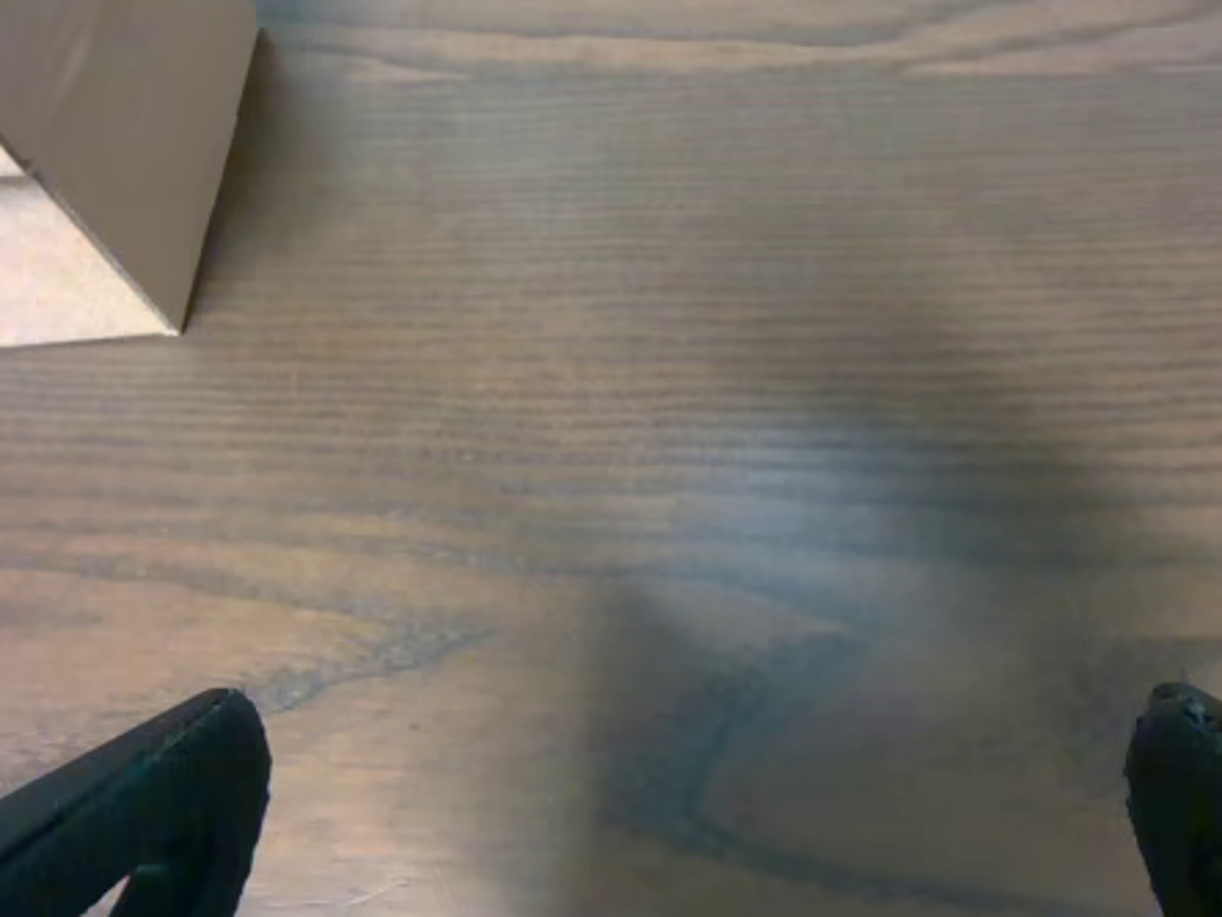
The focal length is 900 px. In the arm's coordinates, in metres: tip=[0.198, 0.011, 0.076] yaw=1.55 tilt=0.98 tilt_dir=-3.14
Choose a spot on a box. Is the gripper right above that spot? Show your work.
Box: pixel (31, 61)
Where the gripper would land: (705, 856)
Offset right in the image ≈ -0.139 m
Offset up in the image ≈ 0.141 m
Image right, in the arm's axes = (cos(yaw), sin(yaw)) = (cos(1.55), sin(1.55)) = (0.021, 1.000)
Image up, in the arm's axes = (-sin(yaw), cos(yaw)) = (-1.000, 0.021)
Move = offset right · image right + offset up · image up = -0.139 · (0.021, 1.000) + 0.141 · (-1.000, 0.021) = (-0.144, -0.136) m
Target = tip + move = (0.198, 0.011) + (-0.144, -0.136) = (0.054, -0.125) m
Distance to move = √((-0.144)² + (-0.136)²) = 0.198 m
Lined up (within 0.02 m)? 0.198 ≥ 0.02, so no
